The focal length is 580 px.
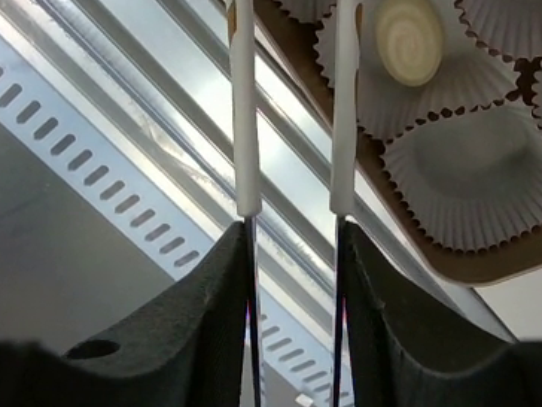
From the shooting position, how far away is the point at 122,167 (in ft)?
0.965

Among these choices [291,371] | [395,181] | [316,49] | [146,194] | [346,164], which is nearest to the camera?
[346,164]

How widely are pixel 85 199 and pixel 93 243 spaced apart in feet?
0.100

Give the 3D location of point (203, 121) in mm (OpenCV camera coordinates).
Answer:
(-31, -38, 272)

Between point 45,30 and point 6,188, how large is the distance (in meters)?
0.099

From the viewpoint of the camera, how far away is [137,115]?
0.274m

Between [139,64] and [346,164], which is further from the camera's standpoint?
[139,64]

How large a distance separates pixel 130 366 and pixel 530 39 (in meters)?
0.187

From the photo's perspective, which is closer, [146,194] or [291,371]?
[146,194]

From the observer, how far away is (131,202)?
30.5 cm

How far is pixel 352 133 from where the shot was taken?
140 mm

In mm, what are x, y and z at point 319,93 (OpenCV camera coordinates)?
(17, -39, 205)

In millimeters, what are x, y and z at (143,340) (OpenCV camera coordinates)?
(-17, 18, 80)

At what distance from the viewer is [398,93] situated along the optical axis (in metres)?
0.231

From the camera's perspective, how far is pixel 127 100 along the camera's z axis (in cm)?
27.0

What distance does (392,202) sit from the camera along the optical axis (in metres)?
0.229

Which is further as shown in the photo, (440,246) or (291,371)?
(291,371)

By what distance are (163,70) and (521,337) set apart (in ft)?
0.770

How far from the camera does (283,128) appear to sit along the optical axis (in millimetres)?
267

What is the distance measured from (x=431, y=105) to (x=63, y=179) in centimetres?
19.1

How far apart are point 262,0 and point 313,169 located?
101 mm

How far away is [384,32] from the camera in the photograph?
217 mm

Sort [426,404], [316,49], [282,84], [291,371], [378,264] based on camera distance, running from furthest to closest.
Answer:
[291,371]
[282,84]
[316,49]
[378,264]
[426,404]
